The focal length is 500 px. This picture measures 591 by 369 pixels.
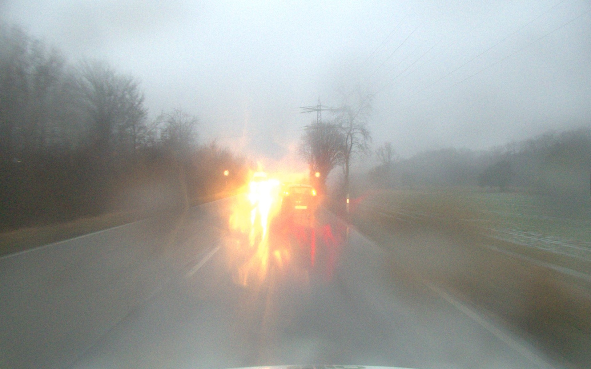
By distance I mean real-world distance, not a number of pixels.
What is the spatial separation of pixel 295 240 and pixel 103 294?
1373cm

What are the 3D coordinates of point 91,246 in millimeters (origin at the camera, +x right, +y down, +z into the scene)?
(-4889, 1442, 11631)

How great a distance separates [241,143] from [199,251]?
46.7 meters

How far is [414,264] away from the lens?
9.78 meters

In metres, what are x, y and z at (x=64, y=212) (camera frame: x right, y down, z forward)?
(-10.37, 1.30, 21.83)

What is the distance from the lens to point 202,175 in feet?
187

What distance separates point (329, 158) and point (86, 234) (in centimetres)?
4450

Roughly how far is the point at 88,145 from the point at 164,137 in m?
18.9

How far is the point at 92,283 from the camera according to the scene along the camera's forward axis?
7.65 m

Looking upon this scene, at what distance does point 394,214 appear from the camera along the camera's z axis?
19.0 m

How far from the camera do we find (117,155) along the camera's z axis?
98.4ft

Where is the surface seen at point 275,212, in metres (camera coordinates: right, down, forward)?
(-1.03, 1.22, 20.51)

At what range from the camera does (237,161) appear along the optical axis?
57.4 meters

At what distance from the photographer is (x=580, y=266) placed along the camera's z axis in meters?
16.8

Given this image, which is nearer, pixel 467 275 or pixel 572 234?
pixel 467 275

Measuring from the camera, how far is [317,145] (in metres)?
57.4

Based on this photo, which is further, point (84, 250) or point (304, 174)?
point (304, 174)

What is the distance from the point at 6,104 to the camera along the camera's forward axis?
18.9 m

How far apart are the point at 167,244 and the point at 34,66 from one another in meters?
12.5

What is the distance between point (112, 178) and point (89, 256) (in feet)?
66.6

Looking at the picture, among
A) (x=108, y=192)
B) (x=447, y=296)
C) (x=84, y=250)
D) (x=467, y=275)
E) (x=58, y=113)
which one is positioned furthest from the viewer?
(x=108, y=192)

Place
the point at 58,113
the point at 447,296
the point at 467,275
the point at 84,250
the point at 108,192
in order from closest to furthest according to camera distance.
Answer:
the point at 447,296 → the point at 467,275 → the point at 84,250 → the point at 58,113 → the point at 108,192

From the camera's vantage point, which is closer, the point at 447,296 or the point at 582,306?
the point at 582,306
